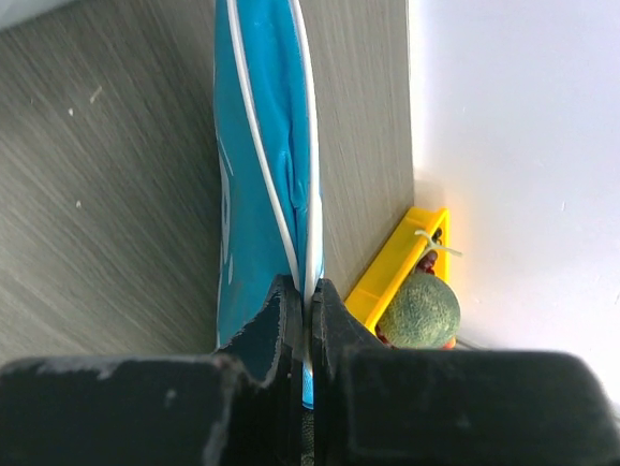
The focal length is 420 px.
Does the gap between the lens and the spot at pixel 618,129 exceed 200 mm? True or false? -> True
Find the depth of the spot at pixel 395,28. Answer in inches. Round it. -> Around 19 in.
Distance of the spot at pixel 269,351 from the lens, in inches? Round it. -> I'd estimate 3 in.
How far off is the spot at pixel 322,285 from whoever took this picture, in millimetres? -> Its depth is about 133 mm.
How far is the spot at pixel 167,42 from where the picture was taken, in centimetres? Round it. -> That's 27 cm.
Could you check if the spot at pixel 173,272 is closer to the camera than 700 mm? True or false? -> True
